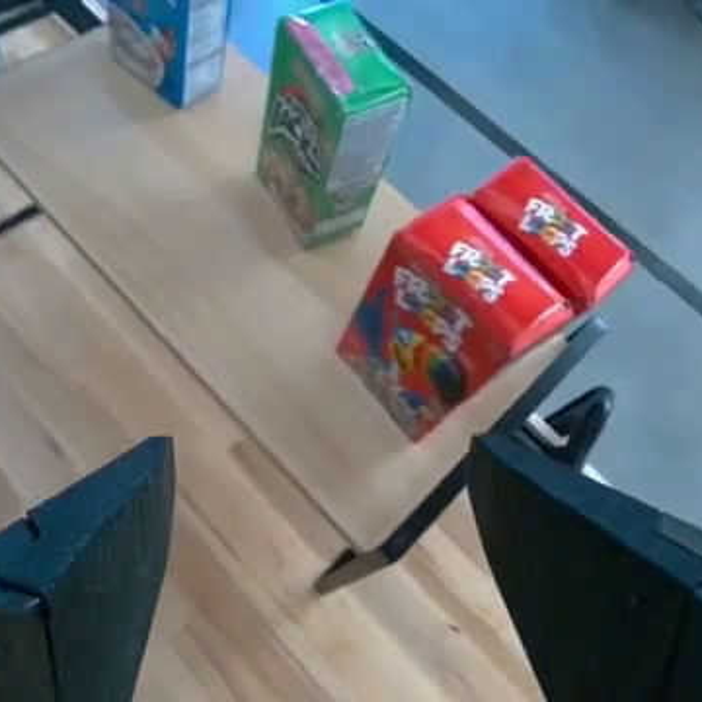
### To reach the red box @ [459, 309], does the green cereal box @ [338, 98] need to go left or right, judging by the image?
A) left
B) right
B

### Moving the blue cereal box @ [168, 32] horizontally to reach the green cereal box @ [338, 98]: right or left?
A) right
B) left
A

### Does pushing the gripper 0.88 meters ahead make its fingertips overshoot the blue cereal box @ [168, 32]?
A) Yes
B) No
A

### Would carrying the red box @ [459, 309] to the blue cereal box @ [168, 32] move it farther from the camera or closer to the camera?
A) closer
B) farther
B

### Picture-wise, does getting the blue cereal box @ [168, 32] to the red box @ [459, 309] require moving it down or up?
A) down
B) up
A

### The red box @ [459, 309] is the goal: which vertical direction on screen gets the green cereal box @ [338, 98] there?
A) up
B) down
B

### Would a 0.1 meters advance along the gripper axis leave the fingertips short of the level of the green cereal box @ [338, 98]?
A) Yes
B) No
A

